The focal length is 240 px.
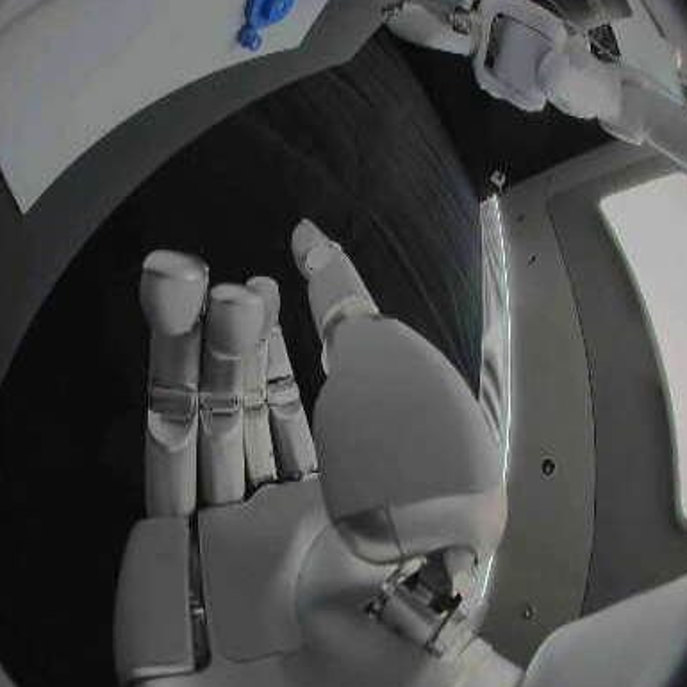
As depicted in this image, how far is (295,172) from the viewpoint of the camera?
72.4 centimetres

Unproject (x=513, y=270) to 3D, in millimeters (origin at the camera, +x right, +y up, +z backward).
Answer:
(1450, 484, -1729)

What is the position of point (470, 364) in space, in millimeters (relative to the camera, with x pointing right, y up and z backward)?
(849, -115, -1487)

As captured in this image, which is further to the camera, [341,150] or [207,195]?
[341,150]

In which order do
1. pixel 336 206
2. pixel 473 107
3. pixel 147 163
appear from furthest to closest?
pixel 473 107
pixel 336 206
pixel 147 163

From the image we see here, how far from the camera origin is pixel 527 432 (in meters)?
1.215

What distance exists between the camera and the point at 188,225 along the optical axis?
0.485m

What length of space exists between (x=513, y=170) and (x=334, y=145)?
7.176ft

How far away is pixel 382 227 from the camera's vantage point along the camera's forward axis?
1007 millimetres

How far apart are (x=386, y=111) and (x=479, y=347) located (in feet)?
4.731

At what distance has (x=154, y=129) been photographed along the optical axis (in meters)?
0.152

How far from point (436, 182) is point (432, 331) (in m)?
0.938

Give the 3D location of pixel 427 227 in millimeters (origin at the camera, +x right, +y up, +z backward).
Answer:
(496, 536, -1295)

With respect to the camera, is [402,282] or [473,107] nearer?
[402,282]

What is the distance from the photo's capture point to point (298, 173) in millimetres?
733

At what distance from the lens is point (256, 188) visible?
0.622m

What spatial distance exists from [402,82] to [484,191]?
137.3 cm

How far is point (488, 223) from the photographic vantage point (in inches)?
83.62

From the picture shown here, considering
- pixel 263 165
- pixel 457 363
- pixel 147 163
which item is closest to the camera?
pixel 147 163

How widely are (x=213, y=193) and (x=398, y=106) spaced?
148.1cm

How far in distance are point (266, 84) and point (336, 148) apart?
0.657 meters

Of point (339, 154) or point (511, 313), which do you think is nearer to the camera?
point (339, 154)

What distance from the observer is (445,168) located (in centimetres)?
168.9
